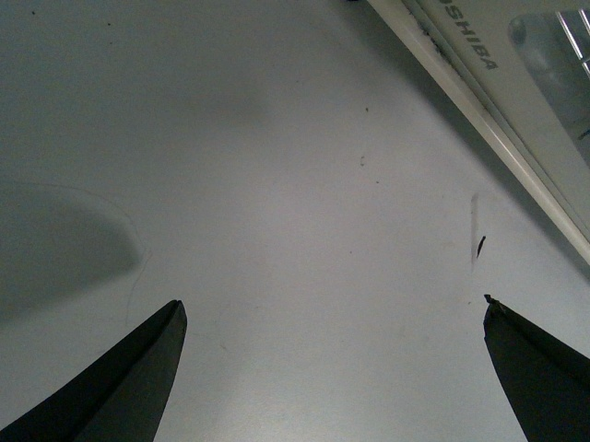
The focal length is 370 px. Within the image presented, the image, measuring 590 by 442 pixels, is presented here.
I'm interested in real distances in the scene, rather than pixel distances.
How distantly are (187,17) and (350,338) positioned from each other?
0.439ft

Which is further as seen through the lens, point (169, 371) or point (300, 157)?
point (300, 157)

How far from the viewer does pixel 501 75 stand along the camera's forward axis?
0.130 meters

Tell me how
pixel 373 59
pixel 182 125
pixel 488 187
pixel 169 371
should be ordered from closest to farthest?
pixel 169 371
pixel 182 125
pixel 373 59
pixel 488 187

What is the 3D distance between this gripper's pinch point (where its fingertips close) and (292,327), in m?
0.042

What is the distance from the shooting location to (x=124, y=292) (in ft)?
0.350

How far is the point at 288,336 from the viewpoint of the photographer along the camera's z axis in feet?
0.452

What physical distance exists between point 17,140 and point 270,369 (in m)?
0.105

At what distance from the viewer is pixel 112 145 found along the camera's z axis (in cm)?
10.5

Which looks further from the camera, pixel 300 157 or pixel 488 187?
pixel 488 187

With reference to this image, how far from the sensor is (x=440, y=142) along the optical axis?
0.189 meters

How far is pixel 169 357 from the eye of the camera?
8.9cm

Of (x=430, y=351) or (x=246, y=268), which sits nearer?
(x=246, y=268)

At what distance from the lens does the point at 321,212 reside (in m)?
0.146

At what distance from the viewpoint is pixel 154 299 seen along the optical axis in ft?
0.365

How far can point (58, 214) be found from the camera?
9.8 centimetres

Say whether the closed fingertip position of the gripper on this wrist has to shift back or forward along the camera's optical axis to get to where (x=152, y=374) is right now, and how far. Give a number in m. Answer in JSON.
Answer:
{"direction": "back", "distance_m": 0.020}

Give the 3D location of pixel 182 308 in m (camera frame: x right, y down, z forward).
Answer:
(-0.029, 0.021, 0.096)

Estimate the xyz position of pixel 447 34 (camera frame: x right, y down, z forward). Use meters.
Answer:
(0.052, -0.065, 0.124)

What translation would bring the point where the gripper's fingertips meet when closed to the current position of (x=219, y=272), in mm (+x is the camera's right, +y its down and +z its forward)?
(-34, -6, 21)

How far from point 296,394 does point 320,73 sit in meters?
0.126

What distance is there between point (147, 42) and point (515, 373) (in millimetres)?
135

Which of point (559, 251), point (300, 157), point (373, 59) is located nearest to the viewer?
point (300, 157)

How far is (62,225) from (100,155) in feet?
0.072

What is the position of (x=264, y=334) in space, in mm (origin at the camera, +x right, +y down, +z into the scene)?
(-11, 39, 132)

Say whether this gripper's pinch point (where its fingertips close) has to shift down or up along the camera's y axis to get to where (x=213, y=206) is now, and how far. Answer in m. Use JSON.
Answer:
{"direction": "up", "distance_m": 0.028}

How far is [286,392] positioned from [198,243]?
6.6cm
